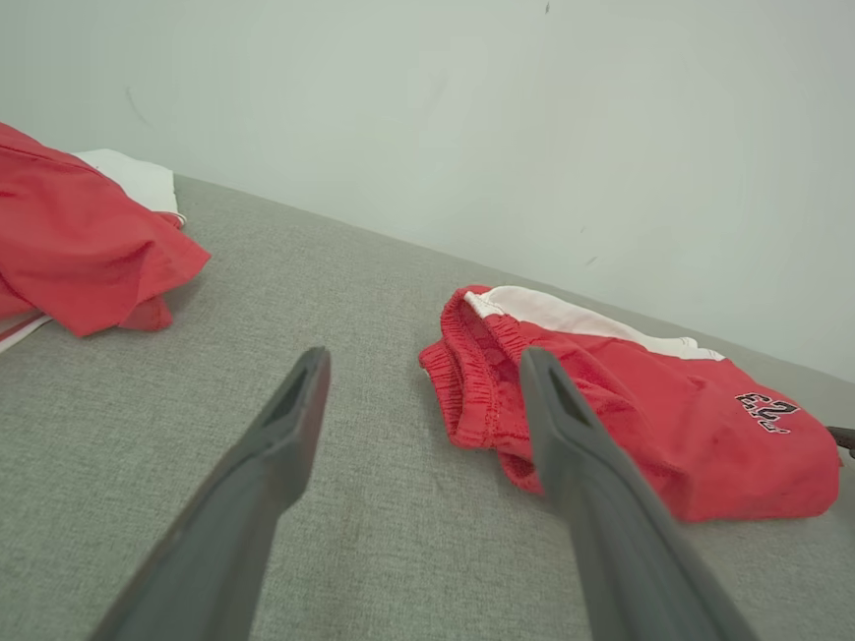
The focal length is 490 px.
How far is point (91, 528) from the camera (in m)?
0.168
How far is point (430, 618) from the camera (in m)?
0.180
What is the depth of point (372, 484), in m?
0.213
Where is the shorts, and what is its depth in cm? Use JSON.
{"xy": [423, 358], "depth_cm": 27.2}
